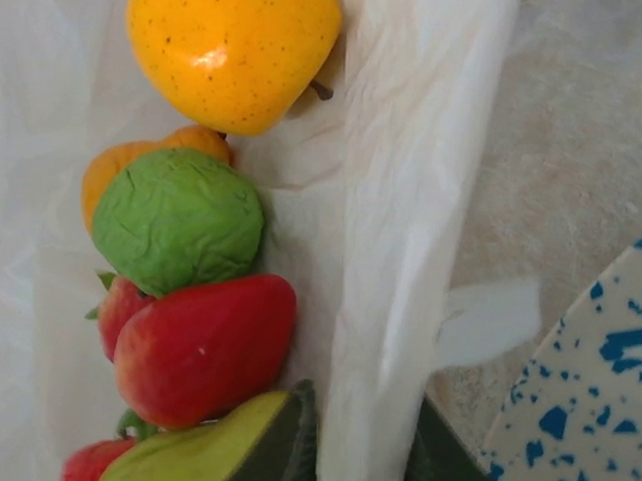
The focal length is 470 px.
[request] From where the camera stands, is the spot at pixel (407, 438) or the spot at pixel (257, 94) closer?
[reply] Closer: the spot at pixel (407, 438)
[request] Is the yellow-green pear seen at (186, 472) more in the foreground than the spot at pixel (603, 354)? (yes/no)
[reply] no
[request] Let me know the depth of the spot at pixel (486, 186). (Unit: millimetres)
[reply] The spot at pixel (486, 186) sits about 128 mm away.
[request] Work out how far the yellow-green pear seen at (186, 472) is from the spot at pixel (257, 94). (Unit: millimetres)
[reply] Somewhere around 128 mm.
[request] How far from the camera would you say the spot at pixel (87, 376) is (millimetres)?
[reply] I'd say 329 mm.
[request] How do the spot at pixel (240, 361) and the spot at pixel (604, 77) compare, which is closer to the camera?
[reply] The spot at pixel (604, 77) is closest.
